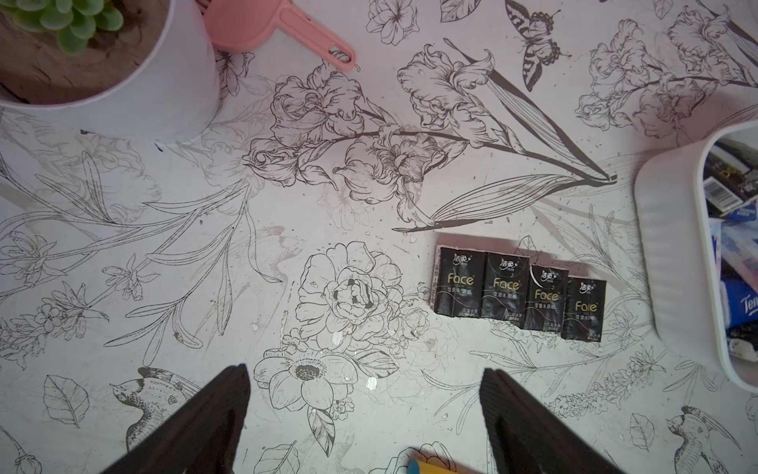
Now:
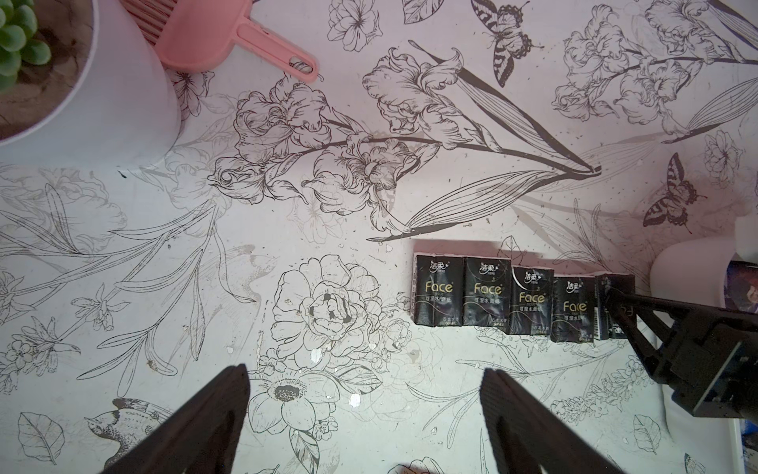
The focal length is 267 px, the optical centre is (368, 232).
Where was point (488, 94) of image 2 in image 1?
[516, 97]
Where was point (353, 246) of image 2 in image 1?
[379, 235]
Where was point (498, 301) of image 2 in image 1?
[515, 296]
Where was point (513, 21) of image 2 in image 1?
[544, 28]
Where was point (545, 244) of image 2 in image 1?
[560, 246]
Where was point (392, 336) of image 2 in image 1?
[411, 324]
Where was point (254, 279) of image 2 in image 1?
[282, 260]
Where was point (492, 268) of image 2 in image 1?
[511, 264]
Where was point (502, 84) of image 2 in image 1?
[530, 89]
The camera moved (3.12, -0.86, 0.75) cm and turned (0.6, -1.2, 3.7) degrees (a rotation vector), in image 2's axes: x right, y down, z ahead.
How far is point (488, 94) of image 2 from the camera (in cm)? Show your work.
In image 1: (516, 97)
Lens distortion: small, but non-square pixels can throw off triangulation
Depth by eye ≈ 28.0 cm
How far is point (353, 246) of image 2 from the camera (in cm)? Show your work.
In image 1: (379, 235)
Lens distortion: small
Corrected for the turn = (379, 235) rotated by (-0.6, 1.2, -3.7) degrees = (385, 237)
Shift in x = 385 - 353 = 32 px
Pixels from centre = 385 - 368 = 17 px
Depth = (focal length · move right - pixels from centre · move ahead) / shift = (267 · 3.12 - 17 · 0.75) / 32 = (833.04 - 12.75) / 32 = 820.29 / 32 = 25.6 cm
